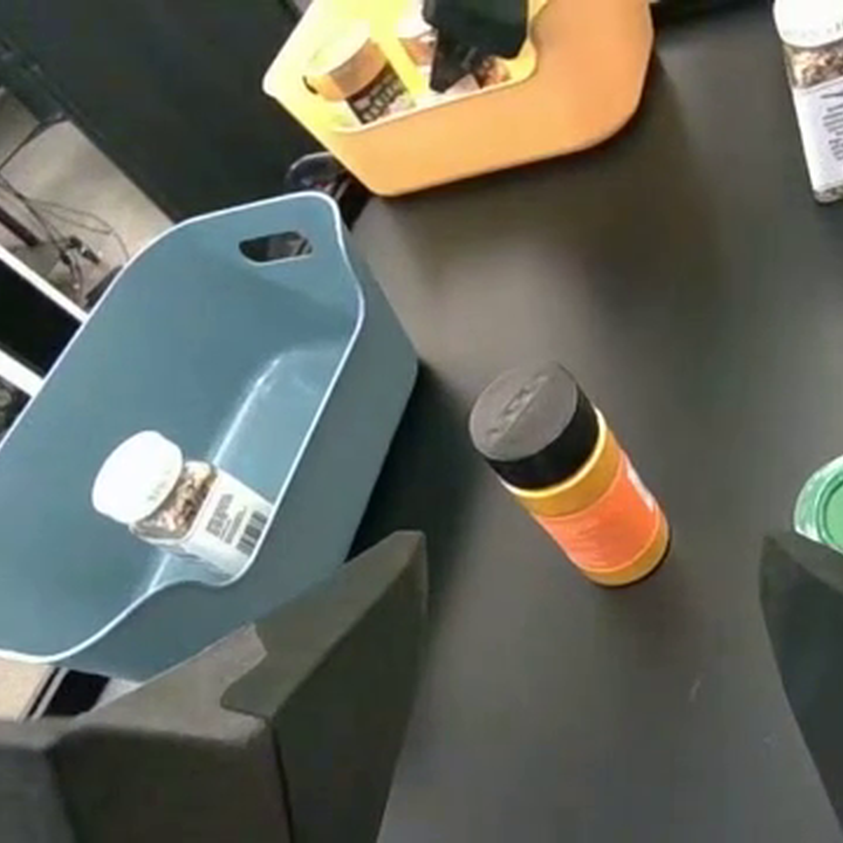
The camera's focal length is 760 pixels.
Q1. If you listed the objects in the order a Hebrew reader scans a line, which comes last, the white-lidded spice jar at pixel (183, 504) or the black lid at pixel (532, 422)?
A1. The white-lidded spice jar.

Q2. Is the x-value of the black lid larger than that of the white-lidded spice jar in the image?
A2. Yes.

